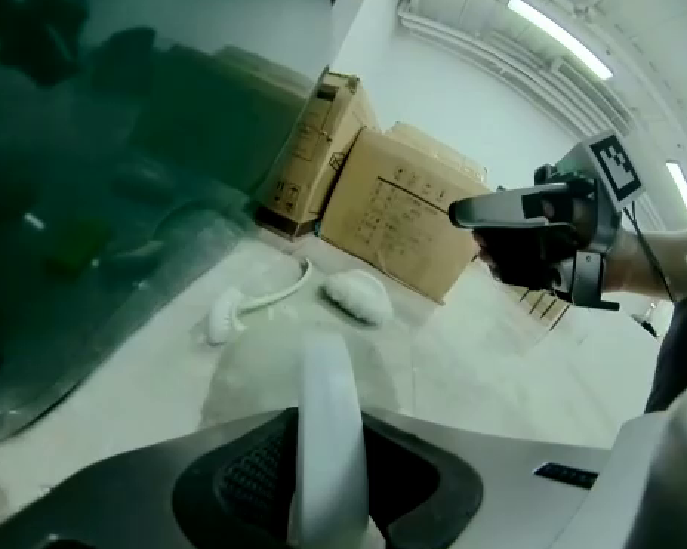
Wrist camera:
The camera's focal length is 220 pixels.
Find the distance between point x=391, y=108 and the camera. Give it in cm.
271.0 cm.
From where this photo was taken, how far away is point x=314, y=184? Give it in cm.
69.4 cm.
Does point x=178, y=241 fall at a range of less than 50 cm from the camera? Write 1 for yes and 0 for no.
1
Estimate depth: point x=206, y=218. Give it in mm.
319 mm.
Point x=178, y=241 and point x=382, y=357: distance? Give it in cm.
42.5 cm.
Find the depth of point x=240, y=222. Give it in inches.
20.2 in.
